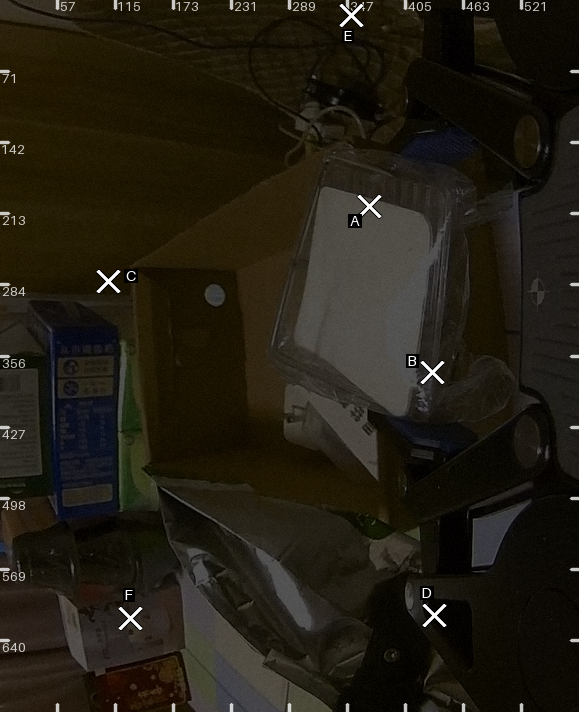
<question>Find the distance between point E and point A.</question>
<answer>Estimated: 70.1 cm.</answer>
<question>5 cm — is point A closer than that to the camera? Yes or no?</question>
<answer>No</answer>
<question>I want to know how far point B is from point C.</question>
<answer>approx 81.6 cm</answer>
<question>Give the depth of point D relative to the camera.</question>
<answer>Roughly 7.9 cm.</answer>
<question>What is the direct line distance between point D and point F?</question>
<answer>Roughly 78.8 cm in a straight line.</answer>
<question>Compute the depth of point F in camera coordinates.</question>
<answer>That's 71.5 cm.</answer>
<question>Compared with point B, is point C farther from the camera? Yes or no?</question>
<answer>Yes</answer>
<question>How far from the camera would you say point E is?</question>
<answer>It's 63.8 cm away.</answer>
